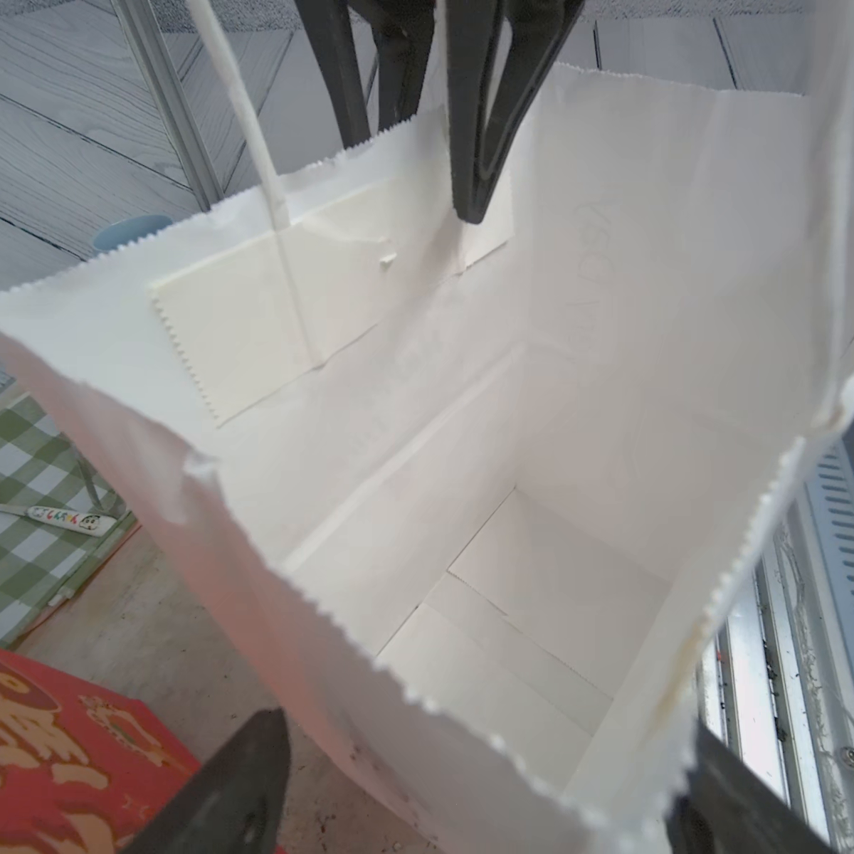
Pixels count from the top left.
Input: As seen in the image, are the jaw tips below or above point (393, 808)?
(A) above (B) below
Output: A
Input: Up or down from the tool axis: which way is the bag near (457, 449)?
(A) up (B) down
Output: B
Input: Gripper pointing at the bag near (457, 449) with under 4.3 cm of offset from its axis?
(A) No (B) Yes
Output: B
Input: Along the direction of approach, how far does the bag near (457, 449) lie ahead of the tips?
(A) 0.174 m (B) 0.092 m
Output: A
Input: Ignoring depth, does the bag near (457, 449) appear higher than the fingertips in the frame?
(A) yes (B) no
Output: A
